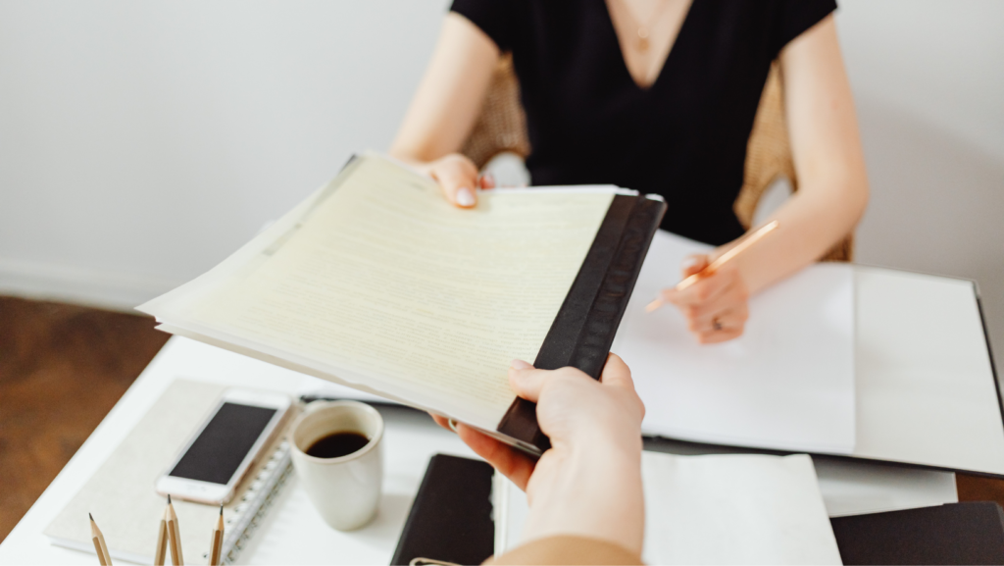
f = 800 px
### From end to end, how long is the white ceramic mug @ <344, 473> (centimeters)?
about 9.3 centimeters

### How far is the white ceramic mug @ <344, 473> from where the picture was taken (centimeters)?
about 55.6 centimeters

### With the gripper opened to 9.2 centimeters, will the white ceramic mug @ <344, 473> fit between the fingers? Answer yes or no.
yes

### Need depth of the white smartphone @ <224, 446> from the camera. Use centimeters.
about 63.1 centimeters

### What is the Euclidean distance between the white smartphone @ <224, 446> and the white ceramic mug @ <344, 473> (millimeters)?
about 133 millimeters

